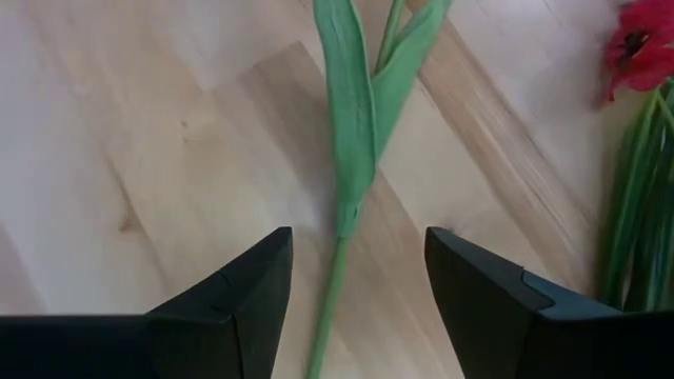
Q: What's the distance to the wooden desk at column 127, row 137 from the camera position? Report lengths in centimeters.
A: 13.4 centimeters
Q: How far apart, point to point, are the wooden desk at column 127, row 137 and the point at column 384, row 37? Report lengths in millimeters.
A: 108 millimeters
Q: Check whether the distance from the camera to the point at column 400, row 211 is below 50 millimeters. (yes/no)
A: No
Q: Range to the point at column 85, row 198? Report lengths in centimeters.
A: 13.1 centimeters
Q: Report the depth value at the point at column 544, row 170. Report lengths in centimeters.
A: 12.8 centimeters
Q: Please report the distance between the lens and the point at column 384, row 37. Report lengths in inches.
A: 5.3 inches
